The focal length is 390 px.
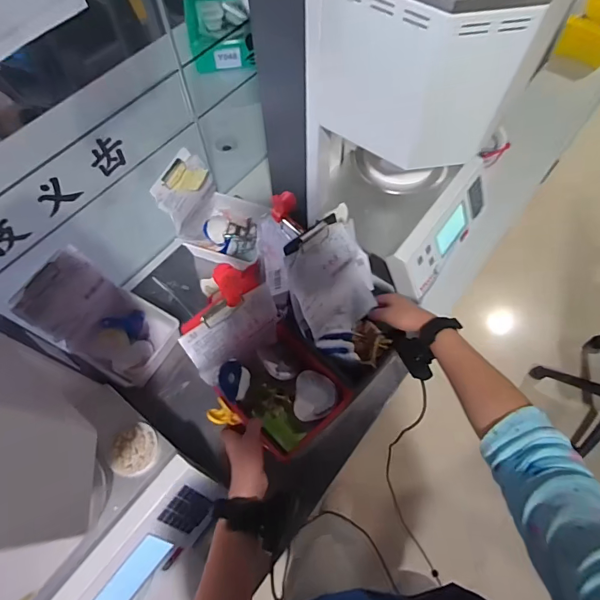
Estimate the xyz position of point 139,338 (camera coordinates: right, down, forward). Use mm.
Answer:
(-335, 81, 824)

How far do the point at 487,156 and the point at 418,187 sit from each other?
1.256 ft

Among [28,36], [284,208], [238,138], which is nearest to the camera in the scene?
[28,36]

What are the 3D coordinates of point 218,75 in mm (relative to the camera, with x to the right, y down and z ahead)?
(-251, -694, 1217)

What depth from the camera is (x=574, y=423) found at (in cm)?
170.5

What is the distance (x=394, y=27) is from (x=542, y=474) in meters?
0.494

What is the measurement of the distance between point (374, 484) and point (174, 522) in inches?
37.57

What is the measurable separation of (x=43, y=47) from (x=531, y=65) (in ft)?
5.465

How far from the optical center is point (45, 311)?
0.689m

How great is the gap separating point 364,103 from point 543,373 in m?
1.585

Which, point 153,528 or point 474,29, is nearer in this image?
point 474,29

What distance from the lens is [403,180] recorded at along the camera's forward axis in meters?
0.778

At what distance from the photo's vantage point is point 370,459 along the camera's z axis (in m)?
1.407

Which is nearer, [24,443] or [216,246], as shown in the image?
[24,443]

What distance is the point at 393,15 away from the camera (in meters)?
0.431

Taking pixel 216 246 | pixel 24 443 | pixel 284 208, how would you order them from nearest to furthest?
pixel 24 443 → pixel 284 208 → pixel 216 246

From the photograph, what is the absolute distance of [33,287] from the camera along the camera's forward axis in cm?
66.5

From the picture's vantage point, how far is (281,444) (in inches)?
24.98

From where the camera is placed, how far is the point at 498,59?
17.59 inches

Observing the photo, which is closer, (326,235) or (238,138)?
(326,235)

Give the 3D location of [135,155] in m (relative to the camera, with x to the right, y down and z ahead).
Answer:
(-0.396, -0.346, 0.946)

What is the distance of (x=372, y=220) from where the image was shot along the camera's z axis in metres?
0.861

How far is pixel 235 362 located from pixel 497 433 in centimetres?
39.4
